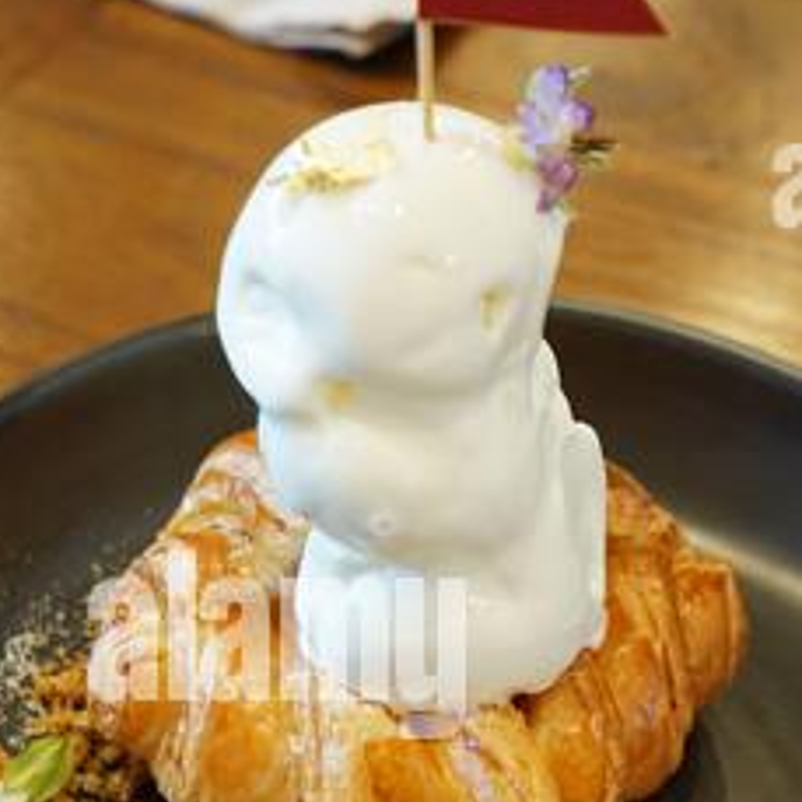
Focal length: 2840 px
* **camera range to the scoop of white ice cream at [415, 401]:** 51 cm.
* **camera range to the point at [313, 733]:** 56 cm.
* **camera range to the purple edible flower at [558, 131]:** 49 cm.
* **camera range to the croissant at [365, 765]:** 55 cm.
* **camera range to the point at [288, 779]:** 57 cm.
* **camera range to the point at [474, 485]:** 52 cm.
